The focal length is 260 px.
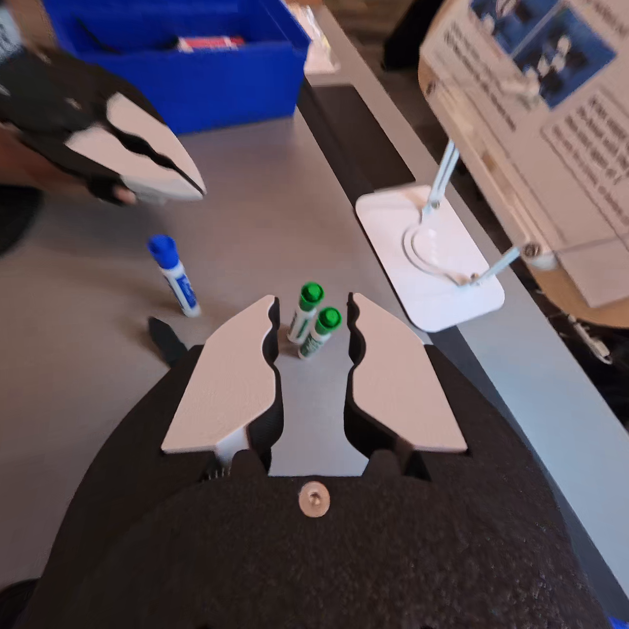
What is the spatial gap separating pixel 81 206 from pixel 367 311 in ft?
1.266

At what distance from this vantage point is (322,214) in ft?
1.250

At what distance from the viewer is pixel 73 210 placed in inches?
12.29

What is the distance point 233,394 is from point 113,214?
14.18 inches

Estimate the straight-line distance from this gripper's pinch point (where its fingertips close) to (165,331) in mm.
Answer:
189

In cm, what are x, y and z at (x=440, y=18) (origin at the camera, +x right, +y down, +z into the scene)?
(11.9, -27.8, 24.8)

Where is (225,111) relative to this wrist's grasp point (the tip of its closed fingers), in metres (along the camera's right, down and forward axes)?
(-0.129, -0.285, 0.238)

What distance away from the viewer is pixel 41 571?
0.203 metres

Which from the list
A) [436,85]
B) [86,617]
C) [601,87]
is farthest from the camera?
[436,85]

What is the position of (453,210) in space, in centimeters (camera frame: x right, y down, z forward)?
(22.5, -16.9, 42.8)

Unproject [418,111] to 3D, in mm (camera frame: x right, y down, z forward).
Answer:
(716, -1395, 1811)

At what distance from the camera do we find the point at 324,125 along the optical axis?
1.479 feet

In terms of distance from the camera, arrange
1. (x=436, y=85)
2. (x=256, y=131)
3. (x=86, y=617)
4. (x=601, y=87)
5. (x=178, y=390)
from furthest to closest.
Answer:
(x=256, y=131)
(x=436, y=85)
(x=601, y=87)
(x=178, y=390)
(x=86, y=617)

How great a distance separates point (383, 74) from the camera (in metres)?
1.908

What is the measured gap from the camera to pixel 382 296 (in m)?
0.350

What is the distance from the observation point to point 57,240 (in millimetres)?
296

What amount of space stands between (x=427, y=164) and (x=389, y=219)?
0.166 metres

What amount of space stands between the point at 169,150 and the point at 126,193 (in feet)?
0.165

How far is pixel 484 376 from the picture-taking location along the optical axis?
13.19 inches

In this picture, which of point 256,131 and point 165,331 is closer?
point 165,331

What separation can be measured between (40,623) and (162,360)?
26.1cm

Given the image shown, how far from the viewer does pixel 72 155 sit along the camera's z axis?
0.642 feet

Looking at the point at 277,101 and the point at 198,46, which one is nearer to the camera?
the point at 277,101

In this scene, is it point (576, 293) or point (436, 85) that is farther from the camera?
point (436, 85)

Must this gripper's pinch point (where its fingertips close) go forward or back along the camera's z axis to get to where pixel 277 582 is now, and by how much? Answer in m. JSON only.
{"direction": "back", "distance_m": 0.104}

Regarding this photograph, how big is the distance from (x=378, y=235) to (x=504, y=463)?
357 mm

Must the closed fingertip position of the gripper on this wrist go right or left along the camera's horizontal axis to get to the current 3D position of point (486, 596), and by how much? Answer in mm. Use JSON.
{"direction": "right", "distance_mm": 26}
